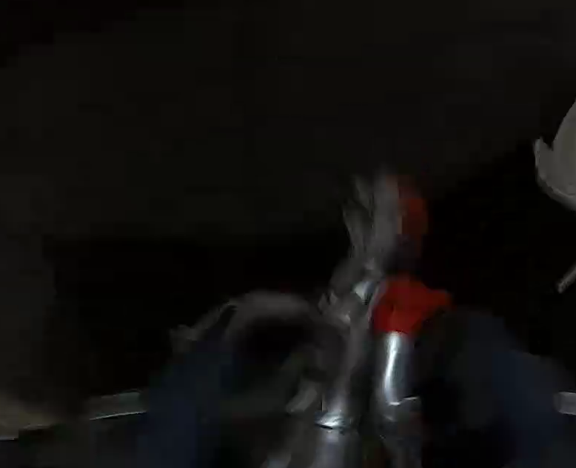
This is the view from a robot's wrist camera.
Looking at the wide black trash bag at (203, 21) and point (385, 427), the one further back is the wide black trash bag at (203, 21).
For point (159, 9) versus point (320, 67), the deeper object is point (320, 67).
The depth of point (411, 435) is 85 mm.
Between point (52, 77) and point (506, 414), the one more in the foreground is point (506, 414).
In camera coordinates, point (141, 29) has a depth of 117 mm.
